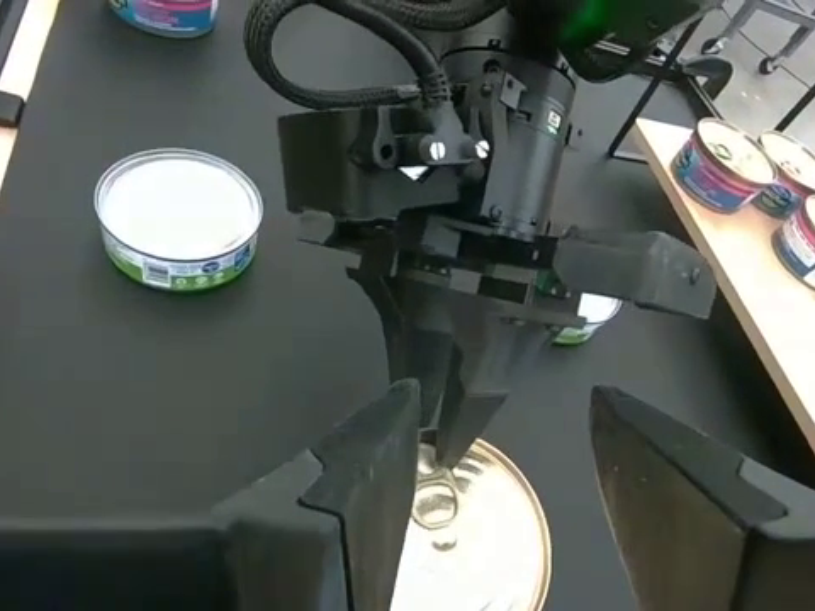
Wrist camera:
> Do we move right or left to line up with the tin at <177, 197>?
left
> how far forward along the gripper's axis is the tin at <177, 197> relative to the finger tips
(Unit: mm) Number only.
216
